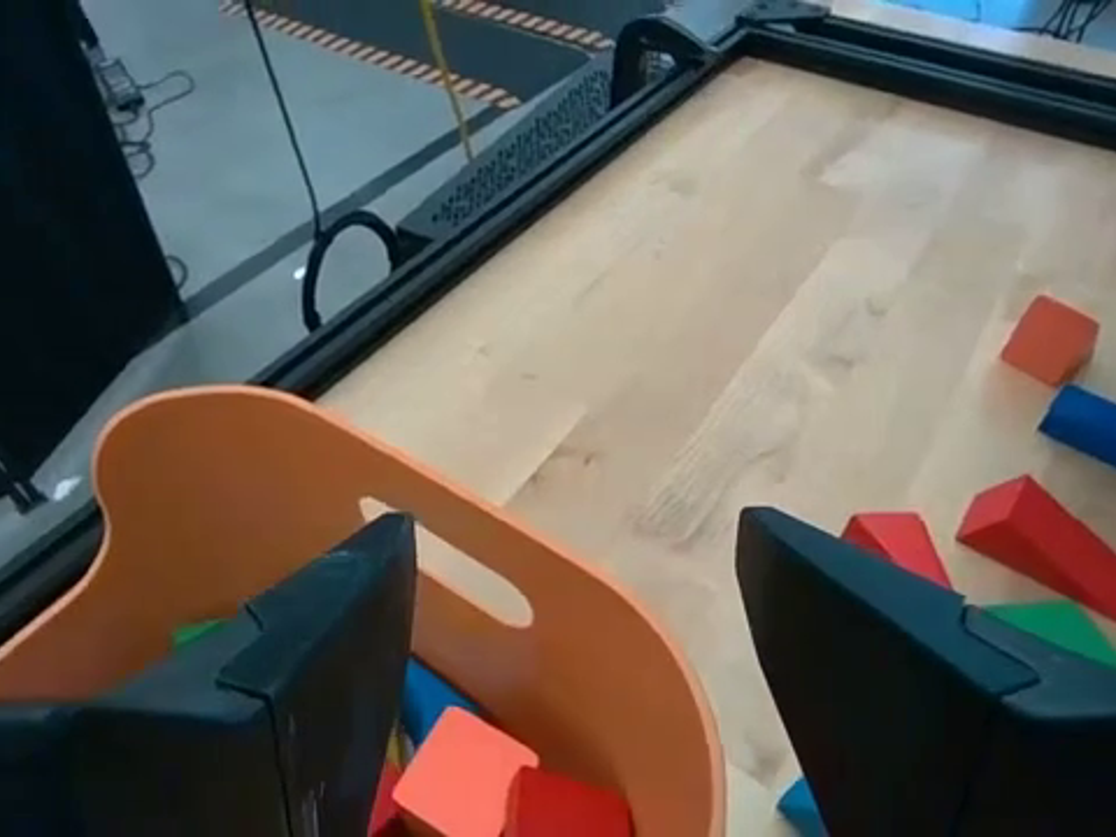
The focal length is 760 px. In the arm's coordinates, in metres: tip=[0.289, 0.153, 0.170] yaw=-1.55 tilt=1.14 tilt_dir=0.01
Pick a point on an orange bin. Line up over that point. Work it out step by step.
Orange bin: pixel (217, 498)
Spot straight below the gripper: (543, 810)
Offset right in the image ≈ -0.097 m
Offset up in the image ≈ 0.084 m
Image right, in the arm's axes = (cos(yaw), sin(yaw)) = (cos(-1.55), sin(-1.55)) = (0.021, -1.000)
Image up, in the arm's axes = (-sin(yaw), cos(yaw)) = (1.000, 0.021)
Move = offset right × image right + offset up × image up = -0.097 × (0.021, -1.000) + 0.084 × (1.000, 0.021) = (0.082, 0.099) m
Target = tip + move = (0.289, 0.153) + (0.082, 0.099) = (0.371, 0.252) m
Distance to move = √(0.082² + 0.099²) = 0.129 m
Lined up already (within 0.02 m)? 0.129 ≥ 0.02, so no
